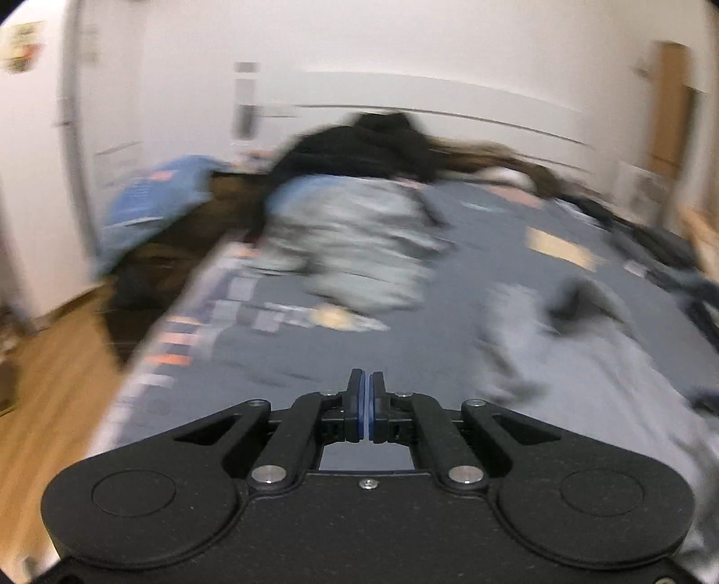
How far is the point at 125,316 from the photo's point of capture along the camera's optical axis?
80.1 centimetres

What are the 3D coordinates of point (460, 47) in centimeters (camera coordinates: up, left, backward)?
(133.1, -46.6, -138.1)

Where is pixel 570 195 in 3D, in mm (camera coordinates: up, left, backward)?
(501, -947, -1363)

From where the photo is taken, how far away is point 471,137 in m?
1.589

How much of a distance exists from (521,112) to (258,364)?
5.960 feet

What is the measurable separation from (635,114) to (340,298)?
91.32 inches

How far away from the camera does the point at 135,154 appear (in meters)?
1.554

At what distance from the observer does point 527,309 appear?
601 mm

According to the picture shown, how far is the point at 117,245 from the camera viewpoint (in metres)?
0.744

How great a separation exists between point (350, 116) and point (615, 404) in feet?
5.465

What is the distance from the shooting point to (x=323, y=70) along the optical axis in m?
1.445

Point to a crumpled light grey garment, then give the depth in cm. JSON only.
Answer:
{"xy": [350, 242], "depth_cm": 58.0}

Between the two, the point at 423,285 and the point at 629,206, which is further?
the point at 629,206

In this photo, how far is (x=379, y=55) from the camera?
4.683 ft

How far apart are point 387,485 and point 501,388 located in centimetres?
42.2

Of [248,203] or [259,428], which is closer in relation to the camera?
[259,428]

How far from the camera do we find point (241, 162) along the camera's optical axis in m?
1.512

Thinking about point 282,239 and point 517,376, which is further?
point 282,239
